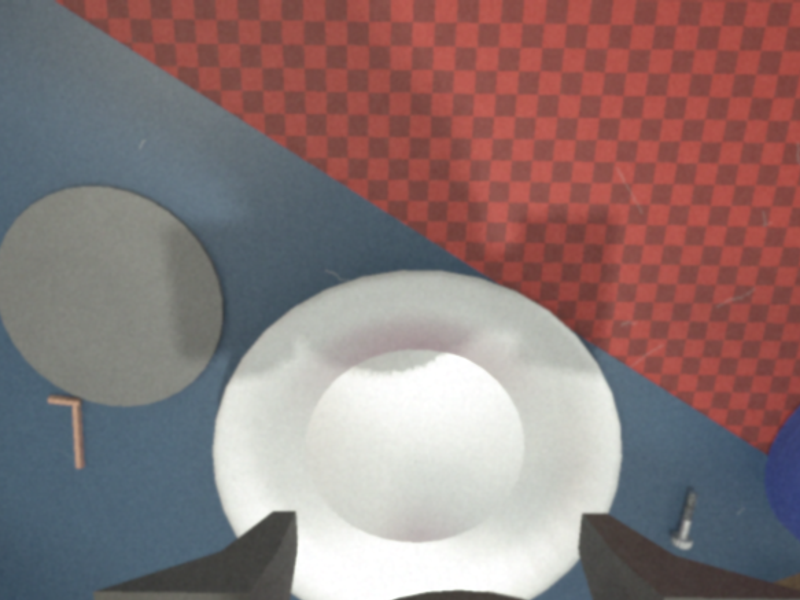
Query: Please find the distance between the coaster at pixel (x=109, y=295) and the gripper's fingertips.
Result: 17.9 centimetres.
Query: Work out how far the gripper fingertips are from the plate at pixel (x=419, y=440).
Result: 11.0 centimetres.
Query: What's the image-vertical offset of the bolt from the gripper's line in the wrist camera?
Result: Down 7.9 centimetres.
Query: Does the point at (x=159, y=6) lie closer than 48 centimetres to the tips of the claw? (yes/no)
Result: Yes.
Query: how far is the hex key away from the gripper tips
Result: 19.6 centimetres.
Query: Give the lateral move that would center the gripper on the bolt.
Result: Right 12.9 centimetres.
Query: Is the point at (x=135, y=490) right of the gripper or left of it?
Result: Left.
